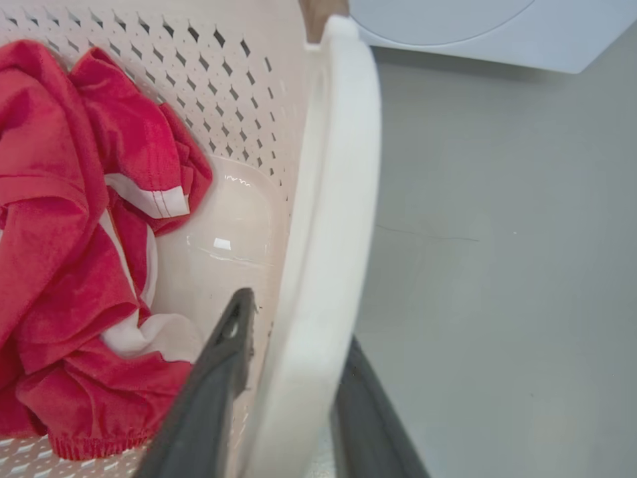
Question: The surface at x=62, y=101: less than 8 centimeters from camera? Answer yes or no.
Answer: No

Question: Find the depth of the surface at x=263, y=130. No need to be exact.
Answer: 18 centimeters

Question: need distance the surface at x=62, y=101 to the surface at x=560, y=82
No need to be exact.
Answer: 31 centimeters

